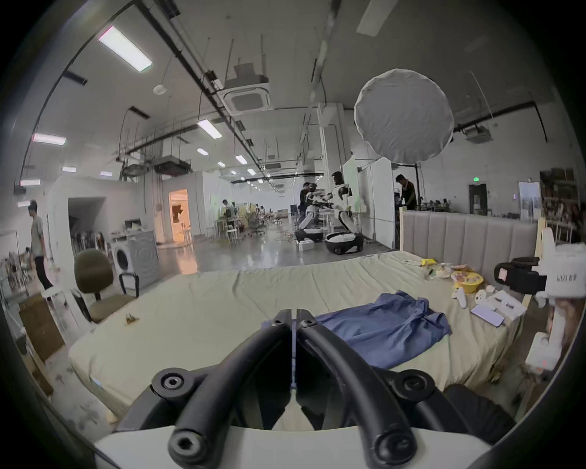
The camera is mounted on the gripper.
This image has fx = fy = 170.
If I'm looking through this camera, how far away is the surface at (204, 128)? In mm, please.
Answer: The surface at (204, 128) sits 3724 mm from the camera.
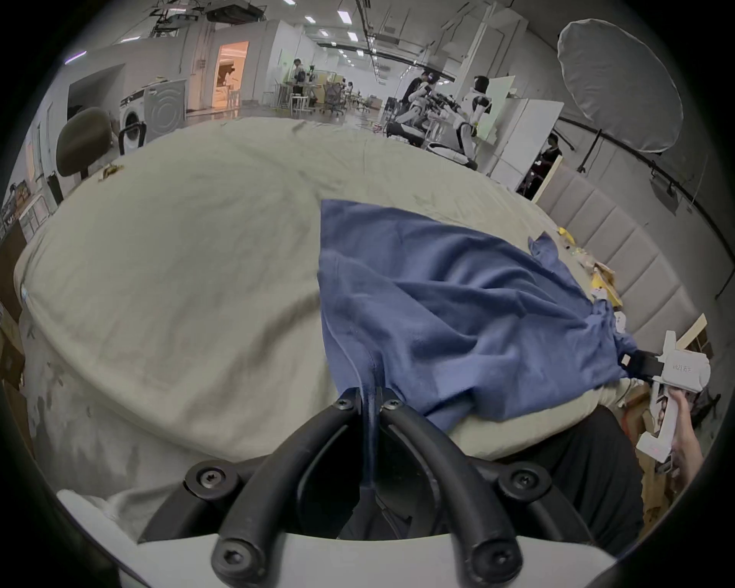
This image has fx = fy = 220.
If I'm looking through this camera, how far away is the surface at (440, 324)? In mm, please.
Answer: The surface at (440, 324) sits 173 mm from the camera.
